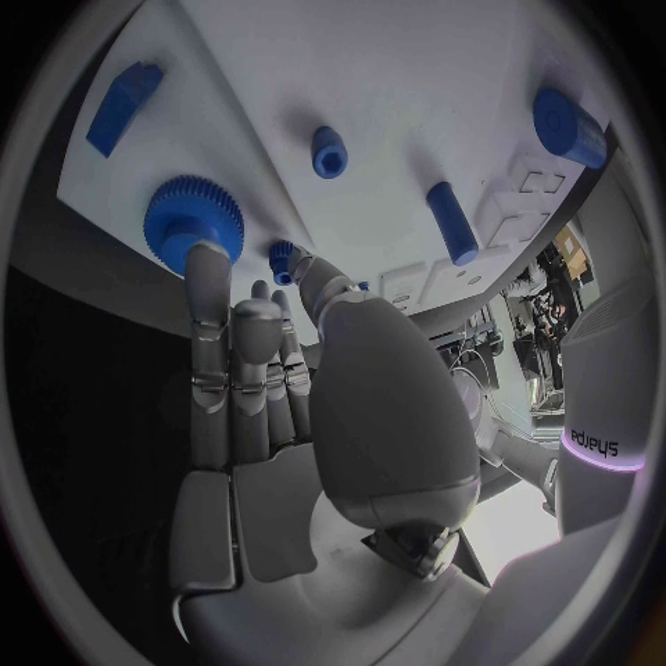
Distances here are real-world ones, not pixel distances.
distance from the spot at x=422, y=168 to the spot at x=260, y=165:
8.1 cm
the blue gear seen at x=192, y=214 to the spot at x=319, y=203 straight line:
6.6 cm
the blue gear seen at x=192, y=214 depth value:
7.2 cm
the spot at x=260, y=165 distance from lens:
7.3 cm
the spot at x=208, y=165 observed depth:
6.4 cm
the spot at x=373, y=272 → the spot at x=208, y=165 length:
15.7 cm
